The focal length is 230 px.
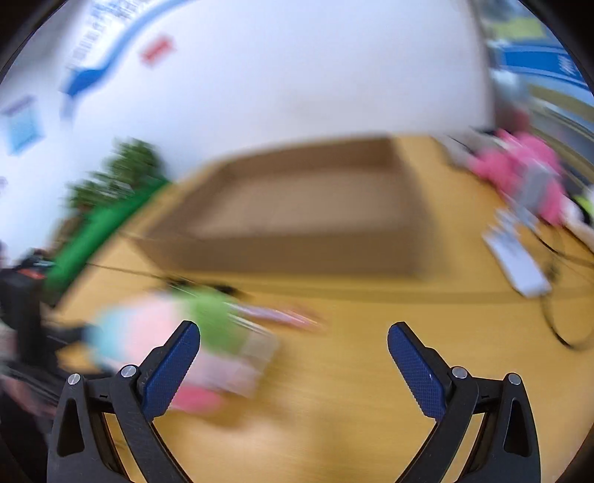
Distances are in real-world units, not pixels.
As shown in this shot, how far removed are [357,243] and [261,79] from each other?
0.916 meters

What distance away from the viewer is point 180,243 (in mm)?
285

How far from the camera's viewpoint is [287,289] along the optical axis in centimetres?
26.0

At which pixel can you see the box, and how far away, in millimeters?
[297, 252], 243 millimeters

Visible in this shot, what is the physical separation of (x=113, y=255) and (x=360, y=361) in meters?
0.670

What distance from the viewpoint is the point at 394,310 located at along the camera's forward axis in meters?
0.200

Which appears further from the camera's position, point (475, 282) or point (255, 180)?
point (255, 180)

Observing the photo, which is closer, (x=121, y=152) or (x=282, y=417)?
(x=282, y=417)

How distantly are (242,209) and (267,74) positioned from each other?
2.294ft

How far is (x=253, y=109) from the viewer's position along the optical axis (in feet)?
2.770

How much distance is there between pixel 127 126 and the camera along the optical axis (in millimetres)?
1028

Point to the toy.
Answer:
(149,327)

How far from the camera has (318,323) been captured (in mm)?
213

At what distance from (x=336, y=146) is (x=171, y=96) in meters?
1.055

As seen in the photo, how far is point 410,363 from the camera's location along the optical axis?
0.264 feet

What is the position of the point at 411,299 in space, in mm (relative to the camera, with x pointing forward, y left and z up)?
(204, -116, -43)

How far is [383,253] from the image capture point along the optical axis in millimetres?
216

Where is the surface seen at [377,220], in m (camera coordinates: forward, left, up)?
(0.308, -0.118, 0.051)

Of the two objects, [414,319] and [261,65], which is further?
[261,65]
